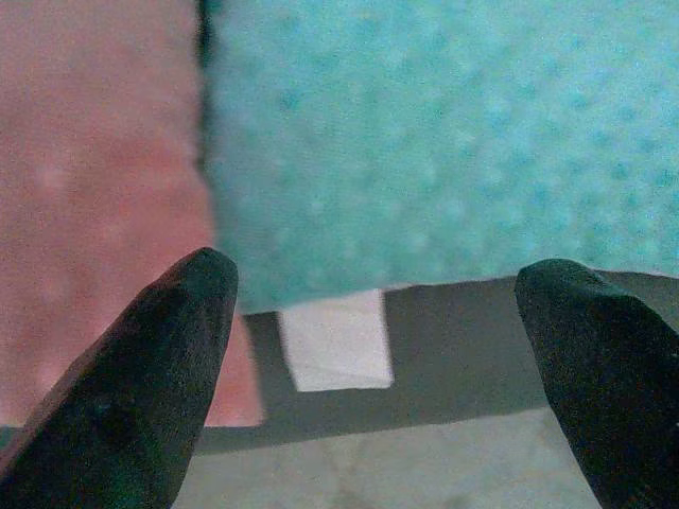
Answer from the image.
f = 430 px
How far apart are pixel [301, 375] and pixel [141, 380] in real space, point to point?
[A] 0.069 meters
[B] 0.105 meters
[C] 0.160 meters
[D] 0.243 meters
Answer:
C
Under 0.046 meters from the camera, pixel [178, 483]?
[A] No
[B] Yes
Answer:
A
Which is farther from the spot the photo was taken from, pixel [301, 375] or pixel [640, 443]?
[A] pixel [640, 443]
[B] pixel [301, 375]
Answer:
B
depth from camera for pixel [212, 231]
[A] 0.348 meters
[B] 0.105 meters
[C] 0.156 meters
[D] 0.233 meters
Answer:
C
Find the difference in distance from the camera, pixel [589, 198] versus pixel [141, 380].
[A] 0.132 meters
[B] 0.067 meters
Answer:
A
